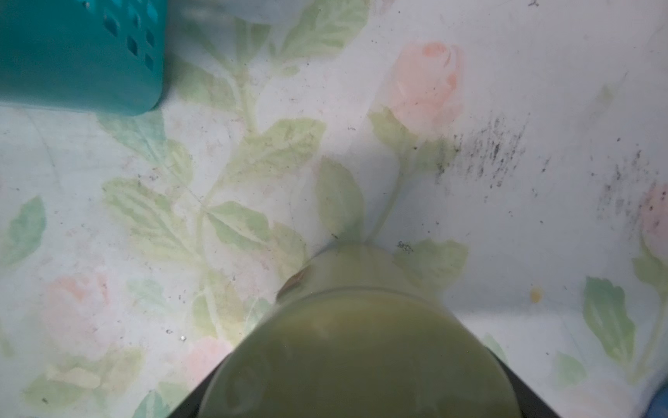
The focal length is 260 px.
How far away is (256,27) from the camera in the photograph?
0.14 meters

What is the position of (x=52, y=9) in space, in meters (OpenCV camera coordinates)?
(-0.079, -0.053, 0.078)

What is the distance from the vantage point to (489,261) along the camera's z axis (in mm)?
145

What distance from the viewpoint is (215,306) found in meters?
0.15

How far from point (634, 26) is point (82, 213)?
32.5 centimetres

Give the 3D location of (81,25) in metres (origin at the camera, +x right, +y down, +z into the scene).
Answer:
(-0.080, -0.054, 0.088)

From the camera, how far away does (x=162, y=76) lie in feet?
0.47

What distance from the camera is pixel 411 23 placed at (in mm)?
142

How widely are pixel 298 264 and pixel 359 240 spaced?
36 mm

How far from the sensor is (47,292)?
0.15 m

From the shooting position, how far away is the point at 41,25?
0.260 feet

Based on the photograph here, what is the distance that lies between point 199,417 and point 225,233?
9.4cm

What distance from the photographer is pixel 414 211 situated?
5.69 inches

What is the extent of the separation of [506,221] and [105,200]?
22.2 cm

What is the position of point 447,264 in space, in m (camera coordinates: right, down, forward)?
(0.066, 0.030, 0.145)

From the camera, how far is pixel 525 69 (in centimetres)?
14.2

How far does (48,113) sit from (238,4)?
0.374 ft

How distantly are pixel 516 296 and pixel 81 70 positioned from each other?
0.22 m
